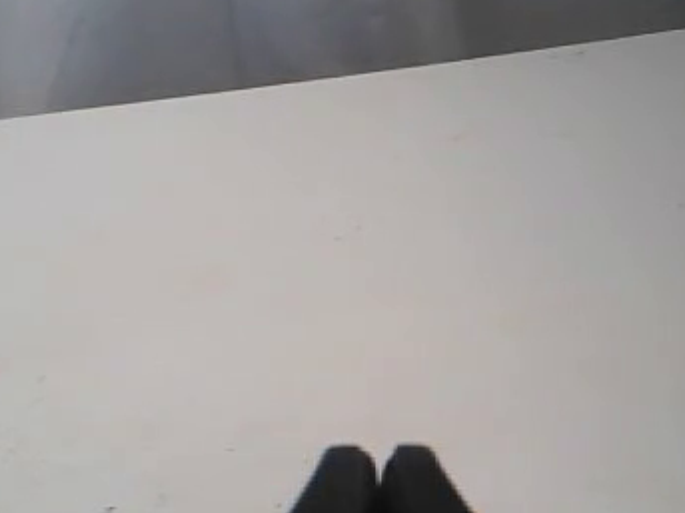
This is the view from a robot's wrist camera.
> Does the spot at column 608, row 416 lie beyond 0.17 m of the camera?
yes
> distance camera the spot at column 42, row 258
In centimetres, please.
It's about 53.0 cm away.
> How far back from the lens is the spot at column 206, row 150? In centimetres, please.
It's about 61.4 cm away.
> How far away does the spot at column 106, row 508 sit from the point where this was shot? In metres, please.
0.369 m, roughly.
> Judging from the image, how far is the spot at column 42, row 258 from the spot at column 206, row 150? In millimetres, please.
The distance is about 131 mm.
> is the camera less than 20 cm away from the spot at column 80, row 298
no
